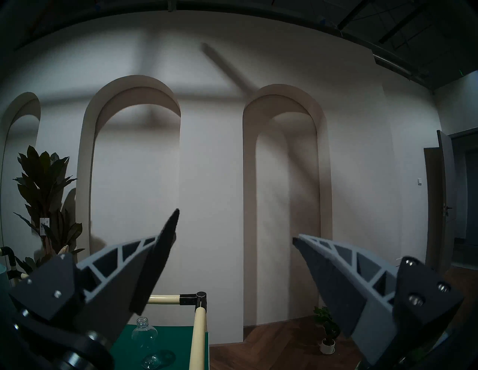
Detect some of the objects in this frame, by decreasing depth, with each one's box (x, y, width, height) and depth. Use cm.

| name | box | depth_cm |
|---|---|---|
| potted plant | [314, 306, 26, 48] | 127.9 |
| clear glass bottle | [131, 317, 30, 52] | 34.8 |

